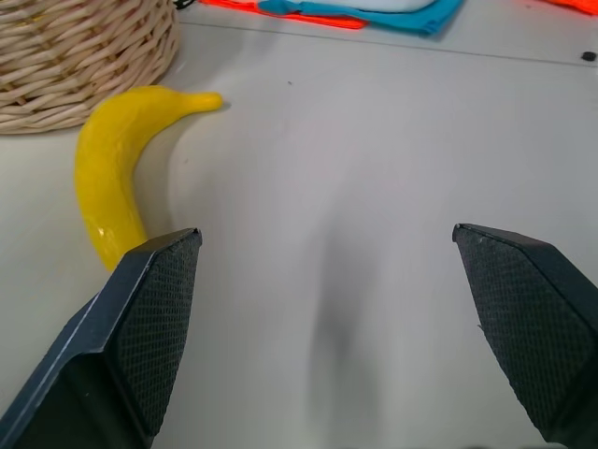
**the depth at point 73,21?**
The depth is 20.4cm.

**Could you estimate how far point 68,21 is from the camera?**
It's about 20.3cm away.

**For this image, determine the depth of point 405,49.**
32.2cm, roughly.

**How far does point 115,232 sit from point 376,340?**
They're about 12.8cm apart.

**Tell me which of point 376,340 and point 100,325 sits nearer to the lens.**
Going with point 100,325.

